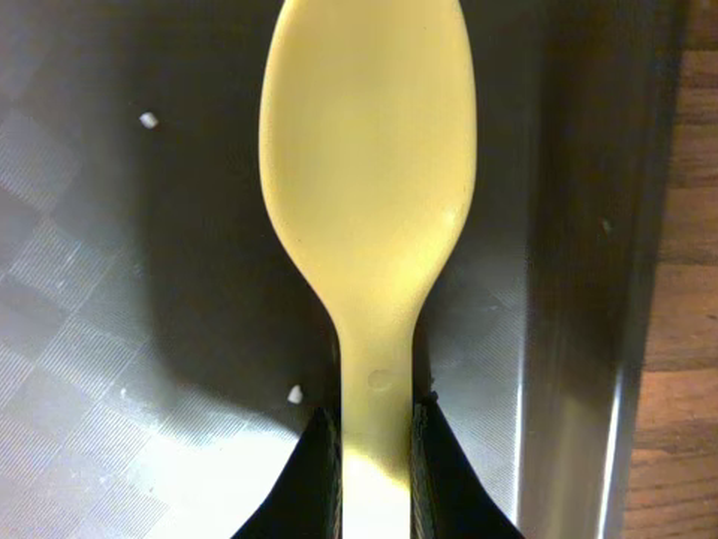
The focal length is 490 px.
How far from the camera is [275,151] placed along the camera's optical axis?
0.073 meters

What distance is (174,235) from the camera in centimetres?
8.3

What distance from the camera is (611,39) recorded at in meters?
0.076

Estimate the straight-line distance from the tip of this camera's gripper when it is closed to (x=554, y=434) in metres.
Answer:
0.041

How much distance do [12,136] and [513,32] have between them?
0.081 meters

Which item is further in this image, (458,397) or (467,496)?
(458,397)

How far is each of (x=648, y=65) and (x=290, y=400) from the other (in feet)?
0.280

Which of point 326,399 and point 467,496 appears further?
point 326,399

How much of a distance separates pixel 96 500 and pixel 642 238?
0.117 m

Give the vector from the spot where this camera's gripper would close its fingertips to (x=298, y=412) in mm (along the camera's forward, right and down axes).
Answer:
(1, -13, -6)

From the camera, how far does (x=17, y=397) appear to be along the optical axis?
90mm

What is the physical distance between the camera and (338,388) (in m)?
0.094

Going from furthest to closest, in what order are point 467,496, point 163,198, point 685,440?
point 685,440 > point 163,198 > point 467,496

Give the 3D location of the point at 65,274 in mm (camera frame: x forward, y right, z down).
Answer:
(84, -51, 1)

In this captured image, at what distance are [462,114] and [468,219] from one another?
20mm

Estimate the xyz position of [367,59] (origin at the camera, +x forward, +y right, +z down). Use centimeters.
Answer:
(7.0, 0.1, -3.0)

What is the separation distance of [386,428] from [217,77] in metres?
0.066

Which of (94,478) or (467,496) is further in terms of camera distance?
(94,478)

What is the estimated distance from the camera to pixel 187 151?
0.079 m

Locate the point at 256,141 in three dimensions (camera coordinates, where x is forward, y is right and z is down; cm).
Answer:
(7.9, -1.7, -2.1)

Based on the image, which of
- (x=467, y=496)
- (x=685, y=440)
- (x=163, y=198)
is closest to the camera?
(x=467, y=496)

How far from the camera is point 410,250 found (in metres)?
0.078

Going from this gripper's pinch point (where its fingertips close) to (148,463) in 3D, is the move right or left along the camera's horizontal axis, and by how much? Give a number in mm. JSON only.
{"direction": "left", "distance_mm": 42}

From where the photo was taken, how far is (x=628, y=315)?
0.091 meters

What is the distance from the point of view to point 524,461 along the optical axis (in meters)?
0.104
